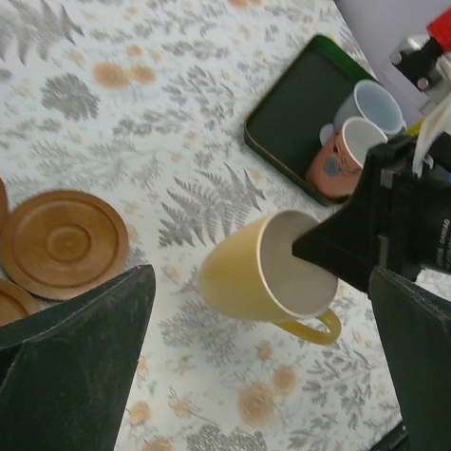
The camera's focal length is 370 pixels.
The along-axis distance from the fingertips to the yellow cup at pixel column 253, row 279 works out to 5 centimeters.
